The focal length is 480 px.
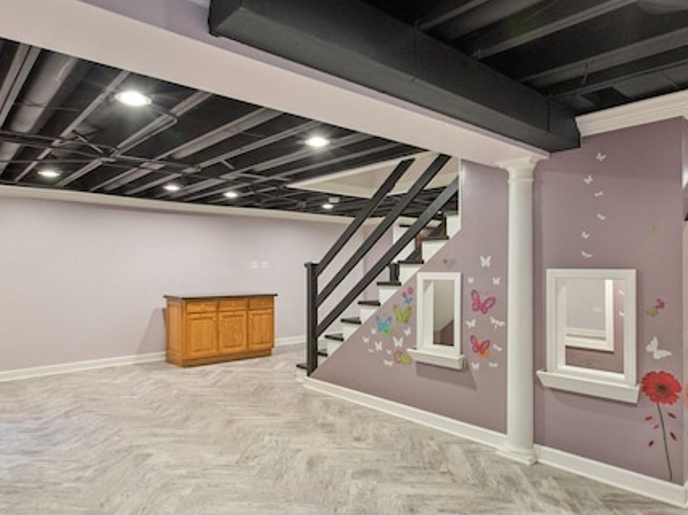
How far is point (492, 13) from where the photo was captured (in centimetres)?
202

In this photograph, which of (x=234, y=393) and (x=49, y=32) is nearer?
(x=49, y=32)

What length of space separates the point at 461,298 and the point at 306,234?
17.7ft

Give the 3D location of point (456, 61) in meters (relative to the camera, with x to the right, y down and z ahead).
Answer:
(0.54, -0.95, 2.28)

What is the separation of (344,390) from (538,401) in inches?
88.0

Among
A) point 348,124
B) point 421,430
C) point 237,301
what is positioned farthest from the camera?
point 237,301

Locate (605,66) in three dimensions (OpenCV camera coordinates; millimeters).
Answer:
(1422, -1042, 2587)

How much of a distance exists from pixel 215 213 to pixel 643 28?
6.75m

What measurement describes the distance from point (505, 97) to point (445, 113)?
0.42 meters

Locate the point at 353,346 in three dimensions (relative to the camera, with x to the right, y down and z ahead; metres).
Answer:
(0.10, 0.96, 5.15)

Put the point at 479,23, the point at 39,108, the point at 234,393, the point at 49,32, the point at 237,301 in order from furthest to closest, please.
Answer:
the point at 237,301, the point at 234,393, the point at 39,108, the point at 479,23, the point at 49,32

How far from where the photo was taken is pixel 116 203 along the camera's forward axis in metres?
6.82

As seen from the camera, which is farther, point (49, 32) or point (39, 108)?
point (39, 108)

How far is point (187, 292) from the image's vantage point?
765 centimetres

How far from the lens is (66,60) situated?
2.40m

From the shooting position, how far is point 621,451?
3.16 m

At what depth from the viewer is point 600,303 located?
6.77m

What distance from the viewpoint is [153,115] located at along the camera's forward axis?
3377mm

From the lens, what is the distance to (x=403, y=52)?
200 cm

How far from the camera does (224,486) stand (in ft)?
10.2

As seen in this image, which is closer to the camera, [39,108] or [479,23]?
[479,23]

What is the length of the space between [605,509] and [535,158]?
231 centimetres

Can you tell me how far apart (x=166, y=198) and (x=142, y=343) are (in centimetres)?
221
